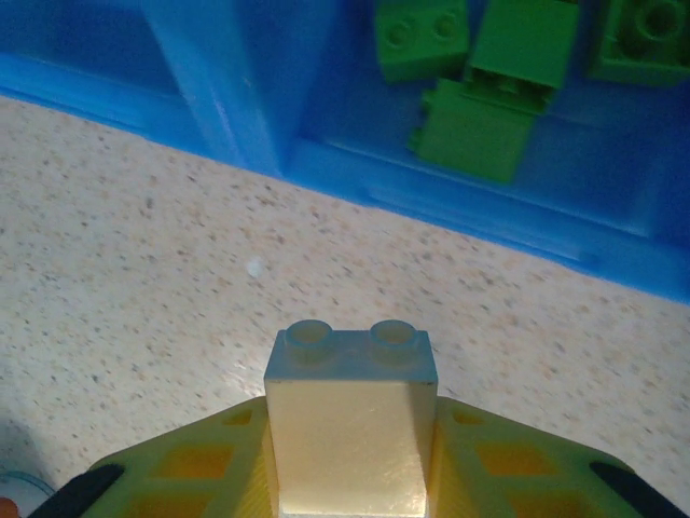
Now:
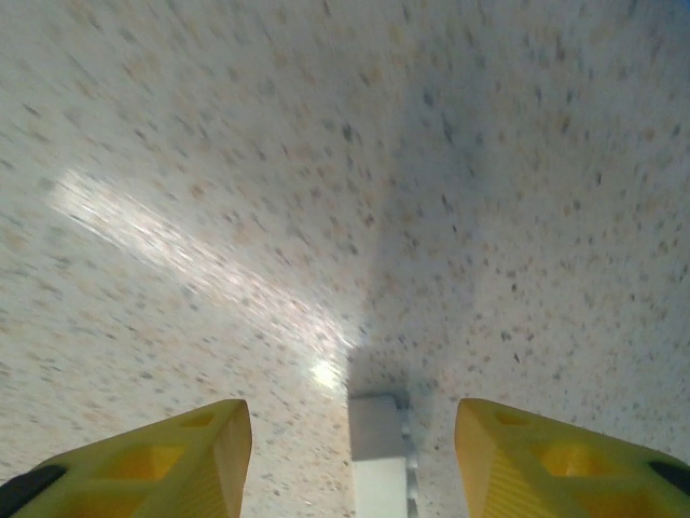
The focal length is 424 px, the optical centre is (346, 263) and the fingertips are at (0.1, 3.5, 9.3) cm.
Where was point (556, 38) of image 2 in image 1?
[482, 274]
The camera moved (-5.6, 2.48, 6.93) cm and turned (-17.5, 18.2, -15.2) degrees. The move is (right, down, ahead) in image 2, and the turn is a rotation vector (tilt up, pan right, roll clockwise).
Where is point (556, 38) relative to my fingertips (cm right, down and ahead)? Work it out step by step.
Same point in image 1: (482, 274)
Lens distortion: small
Corrected for the turn = (482, 274) rotated by (17.5, -18.2, 15.2) degrees = (355, 162)
Disparity in x = 355 - 556 = -201 px
Pixels from centre = 355 - 346 = 9 px
Depth = (focal length * move right - pixels from centre * move ahead) / disparity = (424 * (-5.6) - 9 * 6.93) / (-201) = (-2374.4 - 62.37) / (-201) = -2436.77 / (-201) = 12.1 cm
Right of the camera = (x - centre x) * depth / focal length = (556 - 346) * 12.1 / 424 = 6.0 cm
Down from the camera = (y - centre y) * depth / focal length = (38 - 263) * 12.1 / 424 = -6.4 cm
Offset = (right, down, depth) - fingertips = (6.0, -6.4, 12.1) - (0.1, 3.5, 9.3) = (5.9, -9.9, 2.8) cm
Would the fingertips close on that exact spot? no
